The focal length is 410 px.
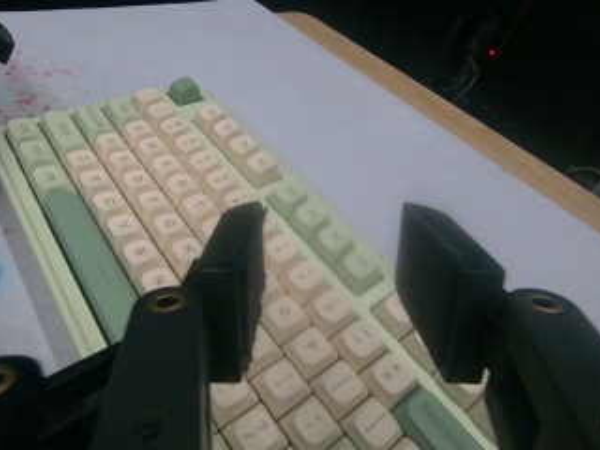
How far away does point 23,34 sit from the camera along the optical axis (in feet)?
1.16

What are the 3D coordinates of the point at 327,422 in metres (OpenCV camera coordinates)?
(0.010, 0.073, 0.149)

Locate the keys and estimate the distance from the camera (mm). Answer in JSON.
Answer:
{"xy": [135, 205], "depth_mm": 208}

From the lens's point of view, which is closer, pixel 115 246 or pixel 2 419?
pixel 2 419

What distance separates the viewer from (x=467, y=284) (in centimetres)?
7.3

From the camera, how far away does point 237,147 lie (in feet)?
0.80

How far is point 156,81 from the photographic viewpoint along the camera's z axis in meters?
0.34

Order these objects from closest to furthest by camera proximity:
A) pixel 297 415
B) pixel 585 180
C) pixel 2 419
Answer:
pixel 2 419 < pixel 297 415 < pixel 585 180

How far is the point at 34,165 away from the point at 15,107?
104 mm

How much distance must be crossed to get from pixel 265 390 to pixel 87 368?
0.10 m

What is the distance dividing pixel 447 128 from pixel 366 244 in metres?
0.25

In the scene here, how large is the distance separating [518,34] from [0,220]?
1.73 m

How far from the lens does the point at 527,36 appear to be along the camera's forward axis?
1.45 metres

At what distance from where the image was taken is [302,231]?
21.1cm

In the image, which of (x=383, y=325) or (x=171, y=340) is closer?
(x=171, y=340)

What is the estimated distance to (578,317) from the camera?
0.07 meters

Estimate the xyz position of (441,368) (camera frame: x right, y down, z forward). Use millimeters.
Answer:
(29, 29, 82)

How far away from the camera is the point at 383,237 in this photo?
0.27 m
